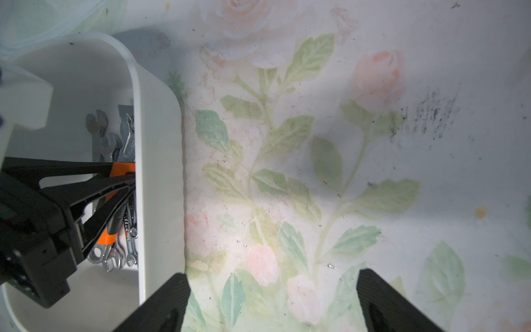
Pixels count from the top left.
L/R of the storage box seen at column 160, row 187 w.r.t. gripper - Left
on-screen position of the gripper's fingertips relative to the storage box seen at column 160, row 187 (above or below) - Below
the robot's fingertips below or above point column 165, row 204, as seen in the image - Below
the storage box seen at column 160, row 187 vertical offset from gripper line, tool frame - Up by 0.2 in
